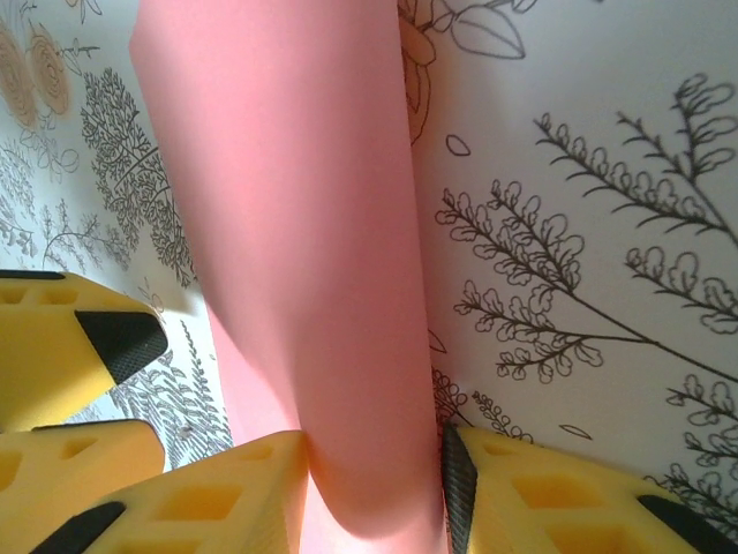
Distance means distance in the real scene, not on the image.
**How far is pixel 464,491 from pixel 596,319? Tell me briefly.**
approx 0.038 metres

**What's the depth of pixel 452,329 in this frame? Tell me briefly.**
0.084 metres or so.

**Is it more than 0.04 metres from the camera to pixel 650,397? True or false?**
true

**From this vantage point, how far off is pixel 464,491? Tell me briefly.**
Around 0.079 metres.

